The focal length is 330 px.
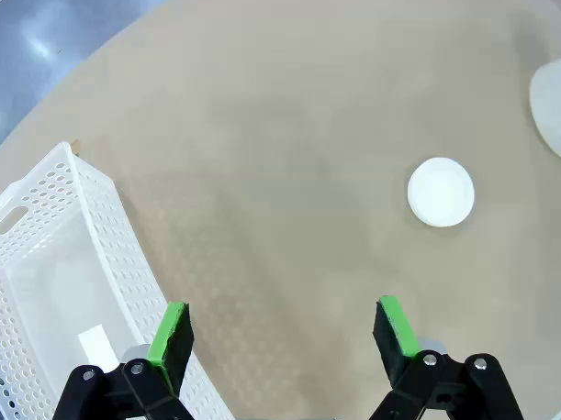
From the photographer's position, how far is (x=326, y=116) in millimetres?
262

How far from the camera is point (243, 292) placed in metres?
0.25

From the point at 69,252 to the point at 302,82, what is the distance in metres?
0.27

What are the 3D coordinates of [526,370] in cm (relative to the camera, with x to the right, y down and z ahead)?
(22.0, 14.2, 21.2)

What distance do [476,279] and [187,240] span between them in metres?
0.24

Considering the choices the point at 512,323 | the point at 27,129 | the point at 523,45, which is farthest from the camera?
the point at 27,129

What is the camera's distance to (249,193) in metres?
0.26

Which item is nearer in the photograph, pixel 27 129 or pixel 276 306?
pixel 276 306

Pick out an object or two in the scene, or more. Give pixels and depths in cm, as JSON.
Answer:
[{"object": "white perforated basket", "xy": [55, 254], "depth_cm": 27.1}]

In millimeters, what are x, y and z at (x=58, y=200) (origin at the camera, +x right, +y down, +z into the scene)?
(-195, -9, 246)

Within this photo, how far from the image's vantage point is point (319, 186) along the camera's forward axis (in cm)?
25.5

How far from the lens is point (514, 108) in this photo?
0.25m

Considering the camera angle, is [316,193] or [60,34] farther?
[60,34]

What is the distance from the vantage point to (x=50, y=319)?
0.864 feet

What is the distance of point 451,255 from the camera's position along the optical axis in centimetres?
23.6

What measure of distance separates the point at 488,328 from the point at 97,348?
1.123ft

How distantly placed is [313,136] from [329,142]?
14mm

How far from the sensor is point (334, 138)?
259mm
